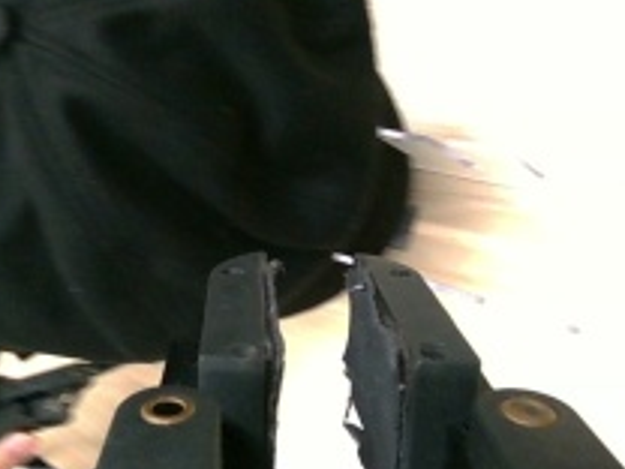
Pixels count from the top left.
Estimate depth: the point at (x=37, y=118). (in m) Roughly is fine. 0.23 meters
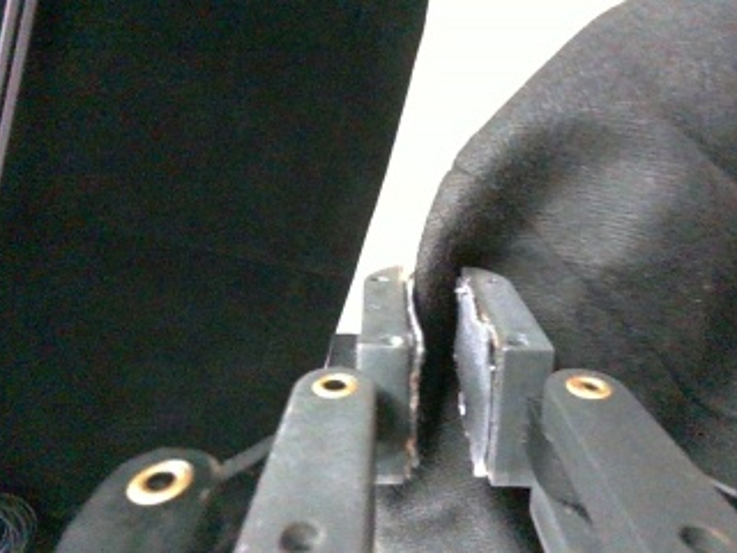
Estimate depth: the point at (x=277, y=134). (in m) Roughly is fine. 1.19 meters
